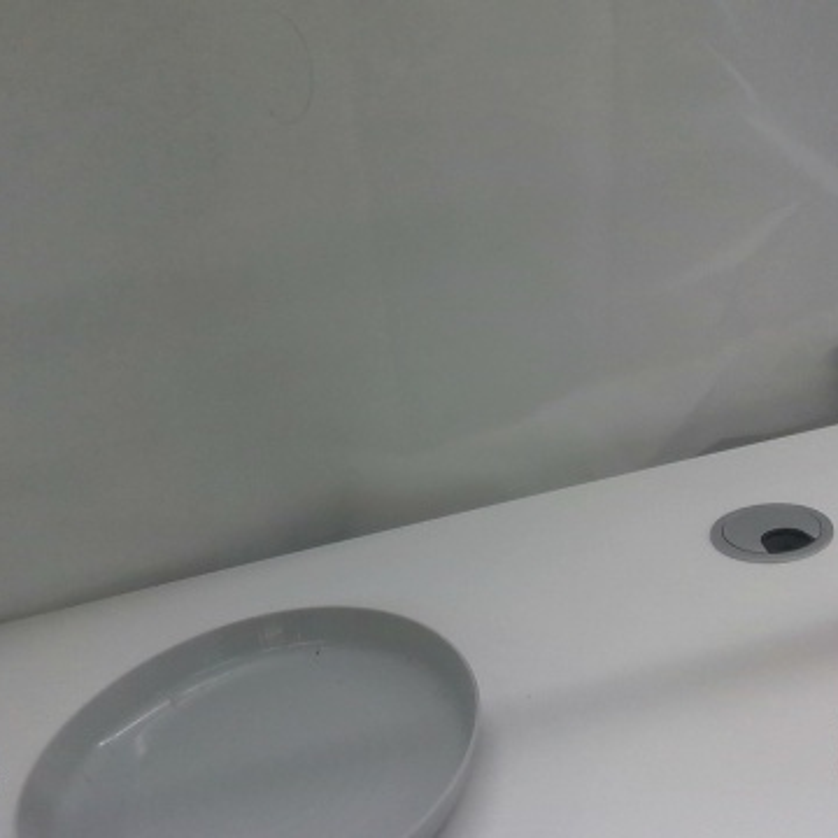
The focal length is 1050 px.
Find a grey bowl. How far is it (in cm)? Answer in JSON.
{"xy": [257, 722], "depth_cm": 46.1}
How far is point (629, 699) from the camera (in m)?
0.426
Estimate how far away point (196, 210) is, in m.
0.559
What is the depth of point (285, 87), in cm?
54.5
